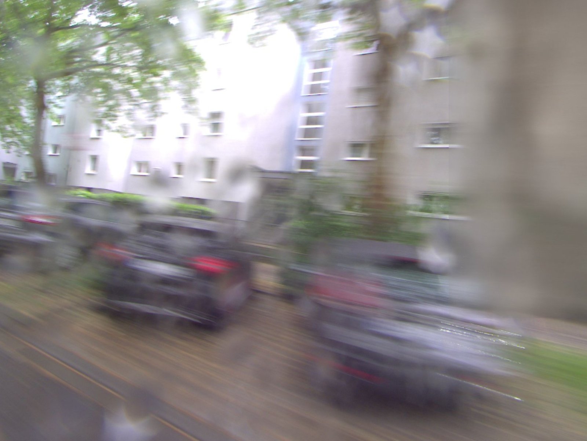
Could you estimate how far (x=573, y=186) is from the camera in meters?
12.3

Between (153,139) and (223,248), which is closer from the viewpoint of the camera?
(223,248)

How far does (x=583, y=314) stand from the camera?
30.9 ft

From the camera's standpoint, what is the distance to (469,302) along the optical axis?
2835mm

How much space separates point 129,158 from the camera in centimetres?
2867

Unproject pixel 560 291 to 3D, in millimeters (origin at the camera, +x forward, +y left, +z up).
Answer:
(12182, -9058, -2305)

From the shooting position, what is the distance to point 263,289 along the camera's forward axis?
8492 millimetres

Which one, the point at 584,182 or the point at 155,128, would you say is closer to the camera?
the point at 584,182

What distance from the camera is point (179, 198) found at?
2322 centimetres

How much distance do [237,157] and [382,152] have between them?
596 inches

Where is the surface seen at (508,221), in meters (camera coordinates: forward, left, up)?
(13.22, -7.85, -0.03)

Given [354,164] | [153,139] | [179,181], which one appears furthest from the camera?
[153,139]

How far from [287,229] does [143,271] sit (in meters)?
13.2

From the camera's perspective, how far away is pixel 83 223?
776 centimetres

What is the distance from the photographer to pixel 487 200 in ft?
44.6

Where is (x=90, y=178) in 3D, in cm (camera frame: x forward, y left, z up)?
(2856, 1596, 317)

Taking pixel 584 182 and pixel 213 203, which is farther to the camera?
pixel 213 203

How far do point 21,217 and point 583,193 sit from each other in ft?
52.0

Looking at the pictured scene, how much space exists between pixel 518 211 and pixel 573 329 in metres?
5.53

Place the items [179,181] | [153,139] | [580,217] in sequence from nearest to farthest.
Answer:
[580,217] → [179,181] → [153,139]

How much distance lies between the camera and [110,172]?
27.7 meters

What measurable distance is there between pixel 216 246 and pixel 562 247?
12.8 m

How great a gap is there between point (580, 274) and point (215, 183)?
17.7 meters
